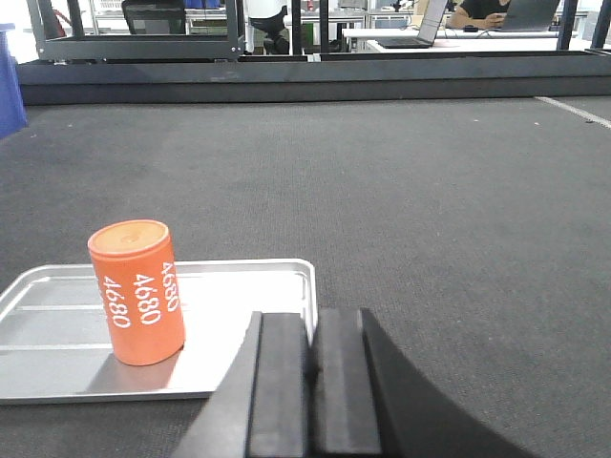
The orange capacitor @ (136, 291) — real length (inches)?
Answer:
3.6 inches.
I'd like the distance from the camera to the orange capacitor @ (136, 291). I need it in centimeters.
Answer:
27.4 centimeters.
